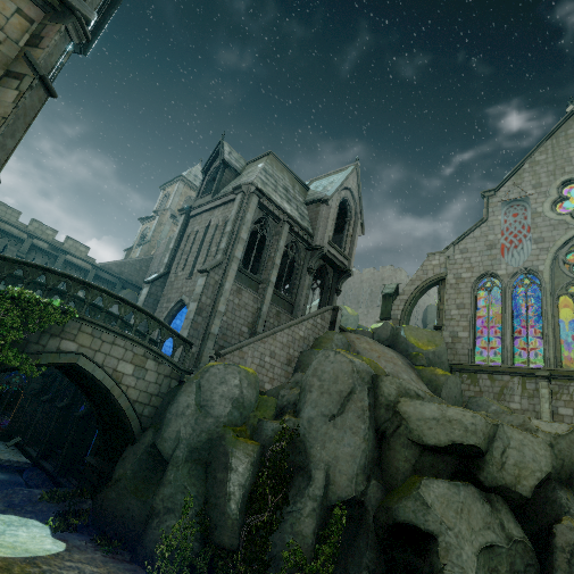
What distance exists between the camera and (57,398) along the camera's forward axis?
2273 cm

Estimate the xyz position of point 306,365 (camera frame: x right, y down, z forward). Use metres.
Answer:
(1.00, 4.41, 20.86)

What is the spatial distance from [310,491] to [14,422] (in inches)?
909

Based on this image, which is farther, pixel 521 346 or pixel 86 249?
pixel 521 346

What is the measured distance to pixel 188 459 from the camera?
40.6 feet

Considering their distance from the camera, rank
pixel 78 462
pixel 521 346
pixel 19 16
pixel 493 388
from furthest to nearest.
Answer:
pixel 521 346 → pixel 493 388 → pixel 78 462 → pixel 19 16

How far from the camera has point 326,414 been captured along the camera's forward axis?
13.1 m

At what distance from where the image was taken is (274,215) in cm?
2465

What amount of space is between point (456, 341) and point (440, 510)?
60.6 feet

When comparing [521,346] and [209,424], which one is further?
[521,346]

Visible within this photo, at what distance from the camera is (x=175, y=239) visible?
26.3 meters

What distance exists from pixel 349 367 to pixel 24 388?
23997 millimetres

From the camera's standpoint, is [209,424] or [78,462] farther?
[78,462]

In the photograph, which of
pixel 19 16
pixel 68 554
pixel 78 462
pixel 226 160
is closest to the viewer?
pixel 19 16

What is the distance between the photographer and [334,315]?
24.3 m

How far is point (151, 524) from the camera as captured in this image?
11.6 meters

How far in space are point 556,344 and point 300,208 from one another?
1852 cm

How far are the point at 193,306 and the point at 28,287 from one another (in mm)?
7857

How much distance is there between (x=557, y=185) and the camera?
27.2m

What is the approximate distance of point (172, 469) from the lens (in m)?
12.1

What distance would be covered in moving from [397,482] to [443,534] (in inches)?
75.0

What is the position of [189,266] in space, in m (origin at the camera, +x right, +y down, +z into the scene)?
(-6.70, -1.41, 24.14)

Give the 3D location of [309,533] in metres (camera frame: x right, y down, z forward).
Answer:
(0.63, 7.42, 11.23)
